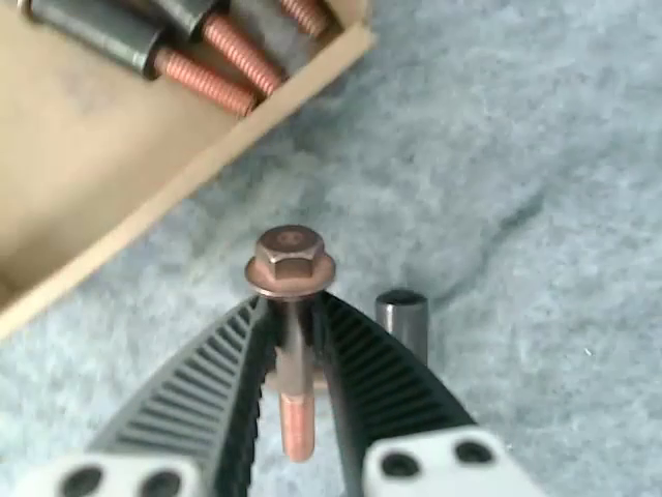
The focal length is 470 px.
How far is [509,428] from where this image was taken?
0.581 ft

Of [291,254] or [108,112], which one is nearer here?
[291,254]

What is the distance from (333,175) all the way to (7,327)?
0.109 m

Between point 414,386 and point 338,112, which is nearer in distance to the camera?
point 414,386

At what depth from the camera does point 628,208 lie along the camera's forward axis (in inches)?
5.88

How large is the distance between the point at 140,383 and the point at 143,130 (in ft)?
0.326

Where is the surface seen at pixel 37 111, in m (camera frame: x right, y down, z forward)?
(-0.100, -0.047, 0.158)

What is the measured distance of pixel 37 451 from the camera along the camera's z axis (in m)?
0.204

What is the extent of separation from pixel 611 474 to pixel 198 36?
212 millimetres

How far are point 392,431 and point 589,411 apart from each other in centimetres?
12.5

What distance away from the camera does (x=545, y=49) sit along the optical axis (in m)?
0.137

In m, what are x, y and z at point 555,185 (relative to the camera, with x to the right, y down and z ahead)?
(0.071, -0.021, 0.149)

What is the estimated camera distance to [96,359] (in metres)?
0.187

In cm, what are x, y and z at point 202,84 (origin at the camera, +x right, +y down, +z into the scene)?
(-3.8, -4.9, 13.7)

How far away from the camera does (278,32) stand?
14.0 centimetres

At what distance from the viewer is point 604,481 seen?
18.0 centimetres

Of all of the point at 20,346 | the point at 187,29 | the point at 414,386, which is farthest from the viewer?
the point at 20,346

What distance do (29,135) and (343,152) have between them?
109 millimetres

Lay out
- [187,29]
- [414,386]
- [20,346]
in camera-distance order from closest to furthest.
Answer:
[414,386], [187,29], [20,346]

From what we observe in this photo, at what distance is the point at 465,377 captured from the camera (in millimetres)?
172

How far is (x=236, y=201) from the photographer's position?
161 mm

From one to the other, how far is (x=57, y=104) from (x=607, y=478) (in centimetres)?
24.3

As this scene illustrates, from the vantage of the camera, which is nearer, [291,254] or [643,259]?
[291,254]
